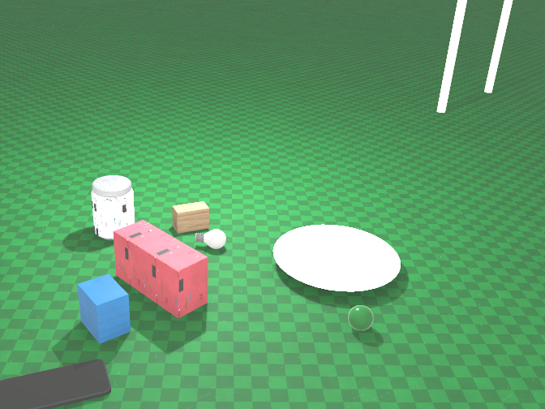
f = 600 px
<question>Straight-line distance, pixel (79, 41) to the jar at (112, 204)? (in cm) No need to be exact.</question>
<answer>182</answer>
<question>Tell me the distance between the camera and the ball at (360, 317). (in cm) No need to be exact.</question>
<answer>93</answer>
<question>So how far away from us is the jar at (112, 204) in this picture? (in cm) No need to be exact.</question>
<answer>111</answer>
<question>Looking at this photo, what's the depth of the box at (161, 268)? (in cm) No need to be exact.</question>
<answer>94</answer>
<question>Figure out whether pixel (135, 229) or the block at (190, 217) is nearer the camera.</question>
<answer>pixel (135, 229)</answer>
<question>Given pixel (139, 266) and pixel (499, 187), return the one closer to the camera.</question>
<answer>pixel (139, 266)</answer>
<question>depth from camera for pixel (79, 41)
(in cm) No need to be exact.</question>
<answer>268</answer>
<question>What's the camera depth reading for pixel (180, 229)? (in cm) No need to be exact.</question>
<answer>119</answer>
